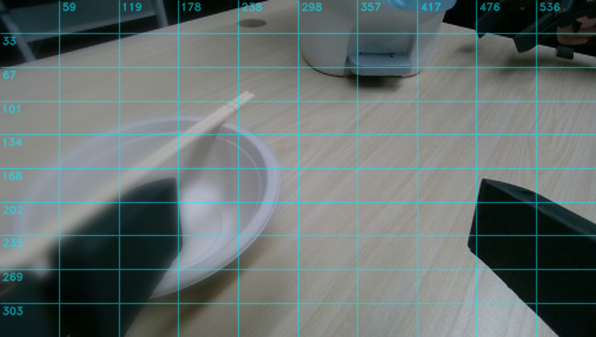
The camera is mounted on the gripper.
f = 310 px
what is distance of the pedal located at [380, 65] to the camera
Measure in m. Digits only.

0.333

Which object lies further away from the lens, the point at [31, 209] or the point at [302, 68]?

point at [302, 68]

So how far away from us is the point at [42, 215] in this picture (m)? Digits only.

0.155

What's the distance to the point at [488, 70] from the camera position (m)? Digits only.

0.402

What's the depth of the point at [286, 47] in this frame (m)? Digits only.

0.440

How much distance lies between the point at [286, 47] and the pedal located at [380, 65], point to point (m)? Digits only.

0.164

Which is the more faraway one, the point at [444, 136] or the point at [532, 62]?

point at [532, 62]

